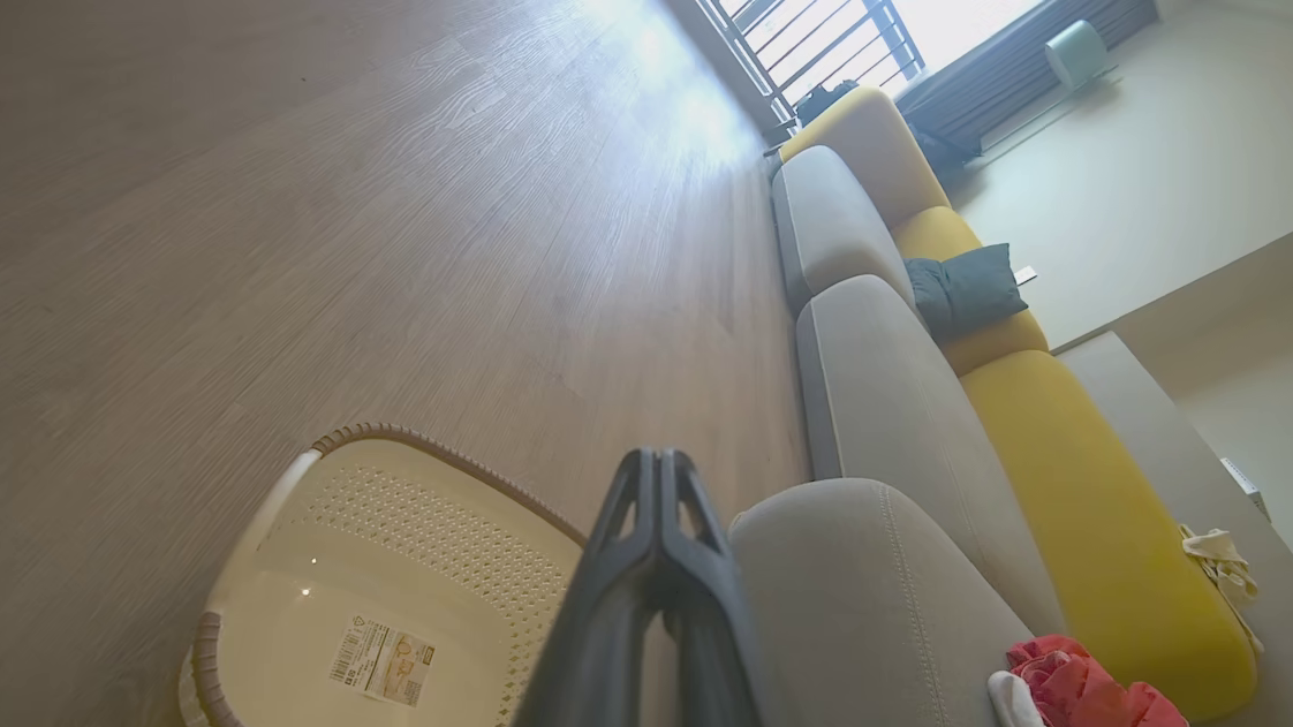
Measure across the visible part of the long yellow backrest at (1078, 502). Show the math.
Actual span ≈ 108.5 cm
Edge pixels: (990, 361), (1214, 719)
Span in pixels = √((1214 - 990)² + (719 - 361)²) = 422 px
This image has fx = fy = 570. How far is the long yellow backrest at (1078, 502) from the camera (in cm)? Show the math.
Depth = focal length · actual span / span in pixels = 570 · 108.5 / 422 = 146.6 cm
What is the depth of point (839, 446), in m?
1.324
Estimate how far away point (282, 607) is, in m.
0.433
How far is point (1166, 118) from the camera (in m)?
2.388
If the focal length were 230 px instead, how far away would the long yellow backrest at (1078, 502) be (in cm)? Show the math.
Depth = focal length · actual span / span in pixels = 230 · 108.5 / 422 = 59.1 cm
